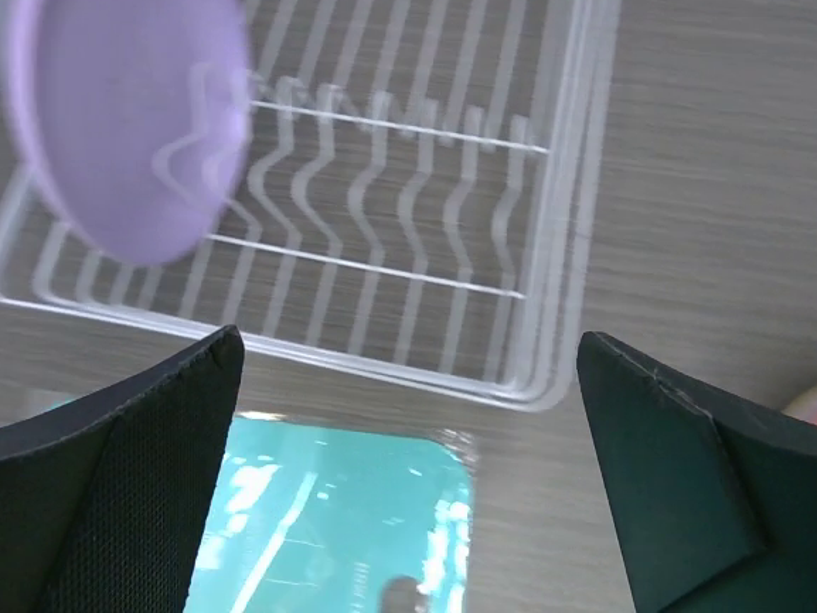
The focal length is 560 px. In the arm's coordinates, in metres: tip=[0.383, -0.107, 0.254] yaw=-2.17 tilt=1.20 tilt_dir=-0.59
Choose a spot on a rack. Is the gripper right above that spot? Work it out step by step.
Rack: at (569, 217)
Going straight down, the gripper lands at: (426, 415)
Offset right in the image ≈ 0.105 m
Offset up in the image ≈ 0.140 m
Image right, in the arm's axes = (cos(yaw), sin(yaw)) = (cos(-2.17), sin(-2.17)) = (-0.564, -0.826)
Image up, in the arm's axes = (-sin(yaw), cos(yaw)) = (0.826, -0.564)
Move = offset right · image right + offset up · image up = 0.105 · (-0.564, -0.826) + 0.140 · (0.826, -0.564) = (0.056, -0.166) m
New position = tip + move = (0.383, -0.107) + (0.056, -0.166) = (0.439, -0.273) m
Distance to move = √(0.056² + (-0.166)²) = 0.175 m
Lined up (within 0.02 m)? 0.175 ≥ 0.02, so no
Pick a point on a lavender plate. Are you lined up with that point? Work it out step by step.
Lavender plate: at (123, 89)
Going straight down, the gripper lands at: (426, 415)
Offset right in the image ≈ -0.162 m
Offset up in the image ≈ 0.163 m
Image right, in the arm's axes = (cos(yaw), sin(yaw)) = (cos(-2.17), sin(-2.17)) = (-0.564, -0.826)
Image up, in the arm's axes = (-sin(yaw), cos(yaw)) = (0.826, -0.564)
Move = offset right · image right + offset up · image up = -0.162 · (-0.564, -0.826) + 0.163 · (0.826, -0.564) = (0.226, 0.042) m
New position = tip + move = (0.383, -0.107) + (0.226, 0.042) = (0.609, -0.065) m
Distance to move = √(0.226² + 0.042²) = 0.230 m
Lined up (within 0.02 m)? 0.230 ≥ 0.02, so no
